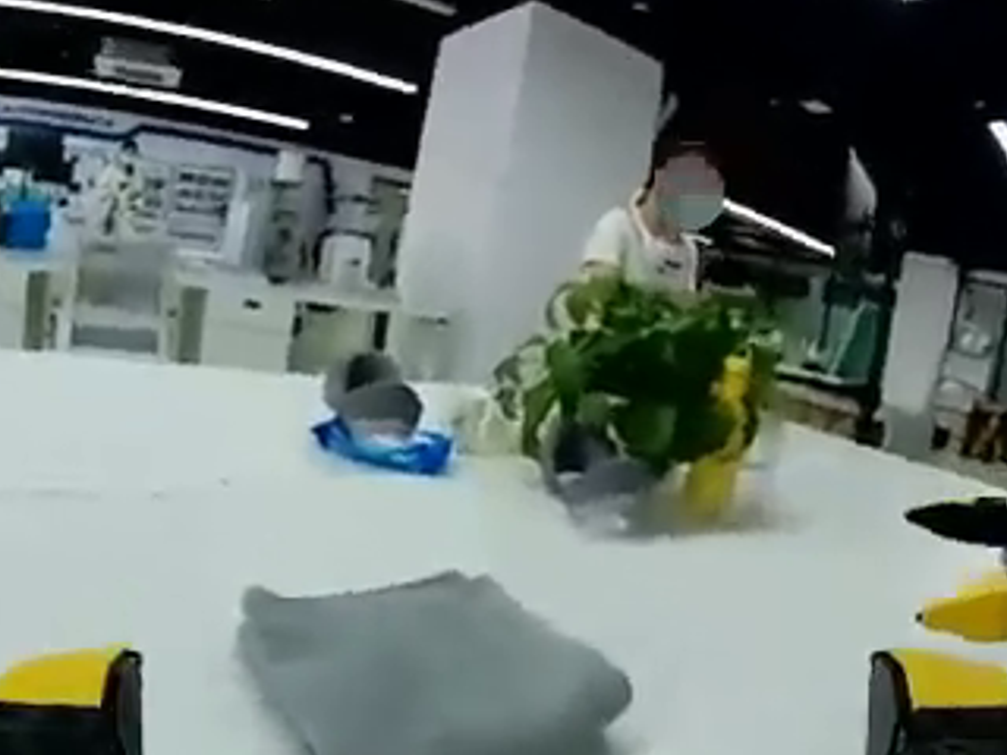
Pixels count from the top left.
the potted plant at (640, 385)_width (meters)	0.367
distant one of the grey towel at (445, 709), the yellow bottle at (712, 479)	yellow bottle
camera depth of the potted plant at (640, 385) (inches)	31.4
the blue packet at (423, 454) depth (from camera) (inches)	31.5
